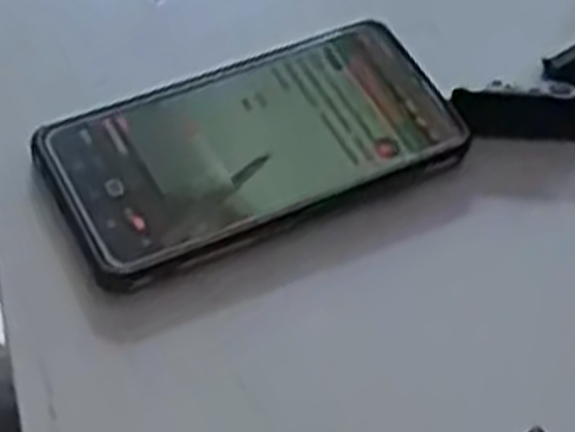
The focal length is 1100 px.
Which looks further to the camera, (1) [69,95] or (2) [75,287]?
(1) [69,95]

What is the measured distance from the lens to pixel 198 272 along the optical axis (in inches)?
16.40

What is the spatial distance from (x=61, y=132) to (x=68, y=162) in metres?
0.014

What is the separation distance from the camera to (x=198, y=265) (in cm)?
41.8

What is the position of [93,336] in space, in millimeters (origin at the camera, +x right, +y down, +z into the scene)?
(-70, 44, 395)

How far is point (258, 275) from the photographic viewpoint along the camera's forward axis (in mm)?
421

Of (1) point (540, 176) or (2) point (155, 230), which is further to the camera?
(1) point (540, 176)

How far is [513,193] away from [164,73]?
0.153 metres

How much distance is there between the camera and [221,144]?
44.1cm

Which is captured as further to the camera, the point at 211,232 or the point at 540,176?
the point at 540,176

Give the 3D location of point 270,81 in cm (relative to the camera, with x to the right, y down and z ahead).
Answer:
(-0.7, -5.6, 46.4)

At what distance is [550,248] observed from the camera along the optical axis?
0.453m

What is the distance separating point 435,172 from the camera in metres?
0.458

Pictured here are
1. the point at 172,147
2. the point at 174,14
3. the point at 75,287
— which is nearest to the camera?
the point at 75,287

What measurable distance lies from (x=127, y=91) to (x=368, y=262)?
0.120 metres

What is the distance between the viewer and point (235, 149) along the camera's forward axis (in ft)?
1.448

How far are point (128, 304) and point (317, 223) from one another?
0.272 ft

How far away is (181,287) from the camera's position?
0.413 m

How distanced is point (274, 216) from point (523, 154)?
116 millimetres

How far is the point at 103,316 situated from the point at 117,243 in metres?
0.031

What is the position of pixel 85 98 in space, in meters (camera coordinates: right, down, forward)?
(-0.082, -0.047, 0.442)

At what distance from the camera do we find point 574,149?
0.487 meters

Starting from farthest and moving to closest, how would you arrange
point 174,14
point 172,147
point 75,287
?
1. point 174,14
2. point 172,147
3. point 75,287
